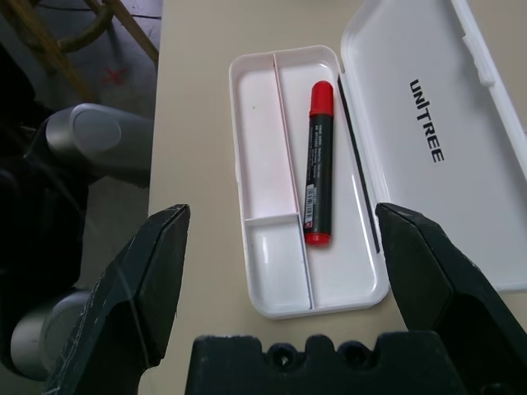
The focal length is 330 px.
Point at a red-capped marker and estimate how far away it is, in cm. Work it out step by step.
Location: (319, 164)
Endpoints: (307, 163), (332, 164)
Span in the image = √((332 − 307)² + (164 − 163)²) = 25 px
Real span ≈ 1.7 cm
Distance = focal length × real span / span in the image = 330 × 1.7 / 25 = 22.4 cm
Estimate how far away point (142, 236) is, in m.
0.093
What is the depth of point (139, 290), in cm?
7.6
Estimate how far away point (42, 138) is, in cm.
38.7
